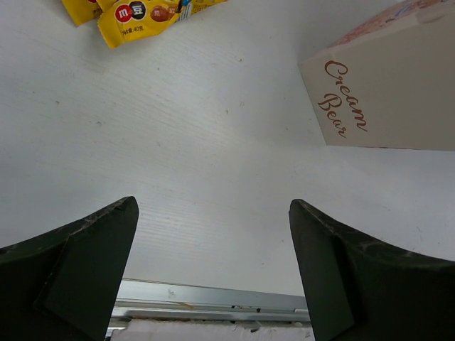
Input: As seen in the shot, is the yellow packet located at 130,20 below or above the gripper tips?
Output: Above
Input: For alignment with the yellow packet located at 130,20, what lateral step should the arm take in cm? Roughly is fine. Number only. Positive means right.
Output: -6
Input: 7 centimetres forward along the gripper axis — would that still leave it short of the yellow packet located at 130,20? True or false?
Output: True
